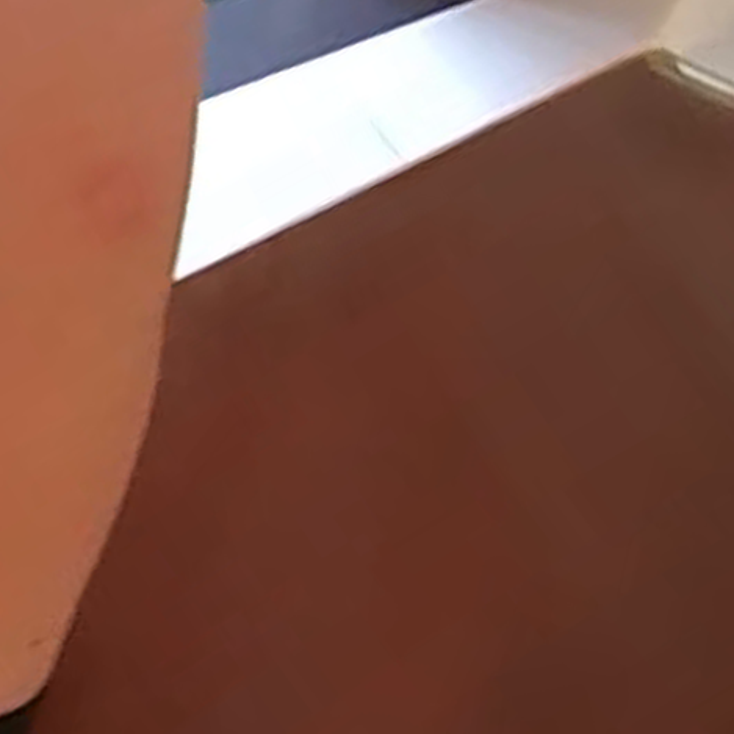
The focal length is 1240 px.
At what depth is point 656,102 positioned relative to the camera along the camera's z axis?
64.2 centimetres

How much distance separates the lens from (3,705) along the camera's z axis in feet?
0.941

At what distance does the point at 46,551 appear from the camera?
252 millimetres

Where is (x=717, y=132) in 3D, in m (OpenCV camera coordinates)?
(0.172, -0.115, 0.625)

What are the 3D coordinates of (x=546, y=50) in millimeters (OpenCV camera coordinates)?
(244, -428, 1730)

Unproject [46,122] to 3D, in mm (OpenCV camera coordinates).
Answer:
(-56, -43, 218)

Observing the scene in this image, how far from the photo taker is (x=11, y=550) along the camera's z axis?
0.251 m

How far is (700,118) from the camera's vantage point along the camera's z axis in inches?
24.86

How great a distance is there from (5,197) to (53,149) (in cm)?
1.4

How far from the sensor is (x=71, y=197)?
0.744 feet

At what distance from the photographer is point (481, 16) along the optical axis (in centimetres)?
175.1

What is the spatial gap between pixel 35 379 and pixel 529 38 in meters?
1.581

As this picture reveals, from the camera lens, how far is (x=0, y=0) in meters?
0.210

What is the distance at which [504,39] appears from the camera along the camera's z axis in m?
1.738
